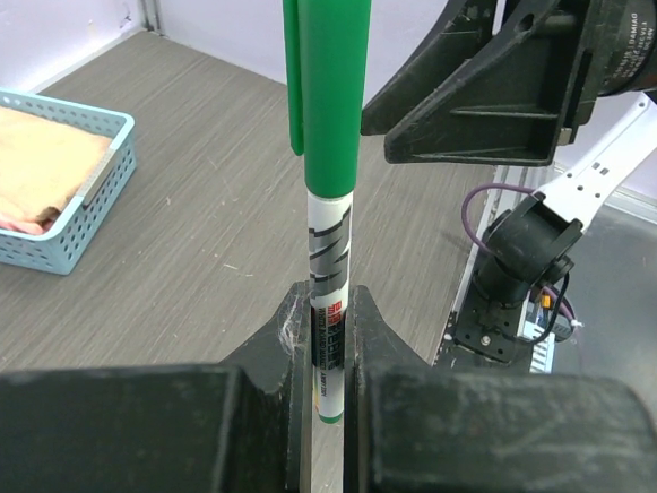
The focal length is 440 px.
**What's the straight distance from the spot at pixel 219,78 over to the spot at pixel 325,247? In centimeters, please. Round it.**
My estimate is 76 centimeters.

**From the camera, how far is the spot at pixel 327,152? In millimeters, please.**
Approximately 83 millimeters.

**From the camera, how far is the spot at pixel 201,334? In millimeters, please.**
Close to 487 millimeters.

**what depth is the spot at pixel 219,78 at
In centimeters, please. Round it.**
Close to 77 centimeters.

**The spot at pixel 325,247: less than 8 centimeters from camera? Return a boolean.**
false

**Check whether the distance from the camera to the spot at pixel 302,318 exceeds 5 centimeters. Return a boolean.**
true

